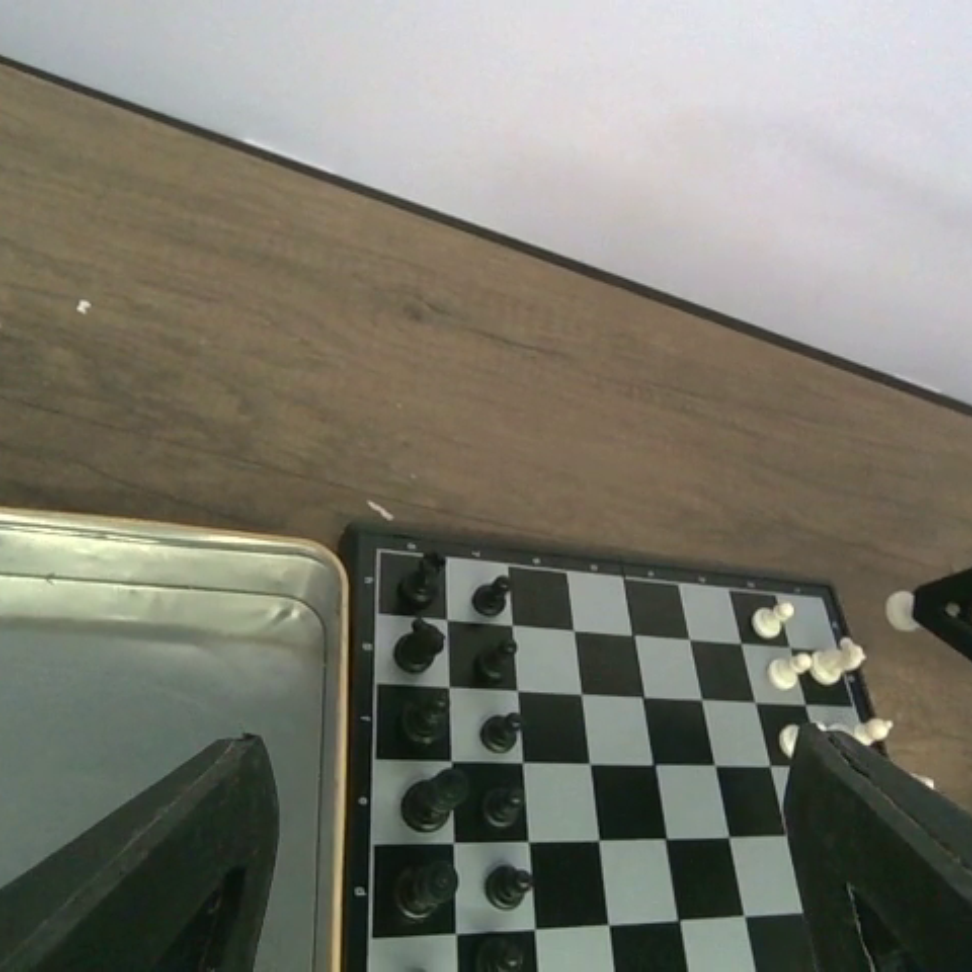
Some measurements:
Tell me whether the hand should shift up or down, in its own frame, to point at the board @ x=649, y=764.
down
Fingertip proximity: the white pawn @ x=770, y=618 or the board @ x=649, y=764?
the board
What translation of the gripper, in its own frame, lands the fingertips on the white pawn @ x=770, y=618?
right 129 mm, down 169 mm, forward 287 mm
